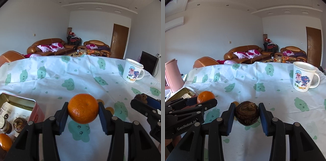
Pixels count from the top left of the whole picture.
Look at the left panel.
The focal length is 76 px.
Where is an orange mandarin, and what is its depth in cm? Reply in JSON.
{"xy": [83, 109], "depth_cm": 9.3}
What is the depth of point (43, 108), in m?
0.17
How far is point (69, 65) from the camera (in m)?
0.32
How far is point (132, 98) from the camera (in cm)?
22.3
